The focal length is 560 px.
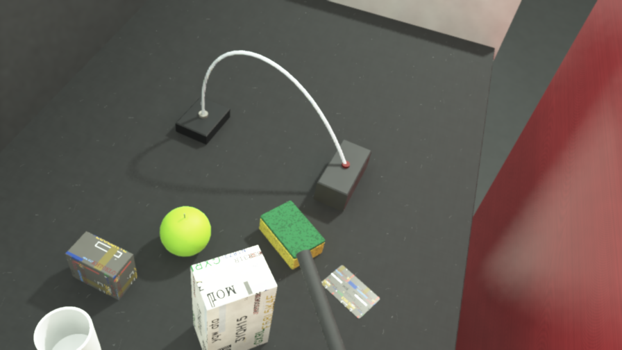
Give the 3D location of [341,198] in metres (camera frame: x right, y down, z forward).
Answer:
(0.055, 0.043, 1.006)

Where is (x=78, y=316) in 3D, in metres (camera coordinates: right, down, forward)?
(-0.319, 0.193, 0.773)

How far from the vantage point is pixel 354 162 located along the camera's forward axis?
1.048 meters

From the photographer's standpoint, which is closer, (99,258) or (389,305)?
(99,258)

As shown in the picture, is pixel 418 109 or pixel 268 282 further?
pixel 418 109

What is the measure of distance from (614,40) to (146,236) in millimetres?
970

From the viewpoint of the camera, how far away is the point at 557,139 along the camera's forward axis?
1.282 m

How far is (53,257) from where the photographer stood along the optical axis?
0.894m

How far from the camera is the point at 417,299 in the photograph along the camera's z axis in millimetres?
931

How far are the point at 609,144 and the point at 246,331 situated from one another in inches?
27.43

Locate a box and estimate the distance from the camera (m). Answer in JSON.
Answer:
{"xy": [102, 265], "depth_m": 0.822}

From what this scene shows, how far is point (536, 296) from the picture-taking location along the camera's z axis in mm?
1108

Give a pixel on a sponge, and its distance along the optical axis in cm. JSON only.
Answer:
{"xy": [291, 232], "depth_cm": 93.9}

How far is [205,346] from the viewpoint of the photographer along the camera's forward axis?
785mm

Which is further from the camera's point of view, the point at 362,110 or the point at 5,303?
the point at 362,110

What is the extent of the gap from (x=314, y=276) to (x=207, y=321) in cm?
16.4

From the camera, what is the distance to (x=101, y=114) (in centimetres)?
111.2

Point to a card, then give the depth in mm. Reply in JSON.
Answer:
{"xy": [350, 292], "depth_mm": 923}

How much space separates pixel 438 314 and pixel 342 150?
1.127 ft

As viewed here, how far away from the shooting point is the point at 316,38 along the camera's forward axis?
137.4 cm
